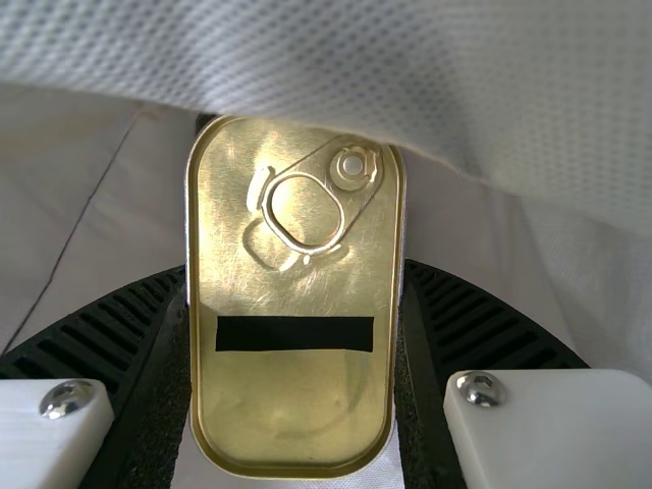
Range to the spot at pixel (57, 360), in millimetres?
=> Roughly 76mm
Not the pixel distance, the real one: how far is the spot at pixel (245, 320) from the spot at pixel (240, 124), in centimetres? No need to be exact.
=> Roughly 5cm
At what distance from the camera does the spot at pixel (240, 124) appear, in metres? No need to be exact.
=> Roughly 0.10m
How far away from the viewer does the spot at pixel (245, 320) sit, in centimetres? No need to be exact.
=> Roughly 10cm
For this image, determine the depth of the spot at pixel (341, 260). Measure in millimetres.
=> Roughly 100mm
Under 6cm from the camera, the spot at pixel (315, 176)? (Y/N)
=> N
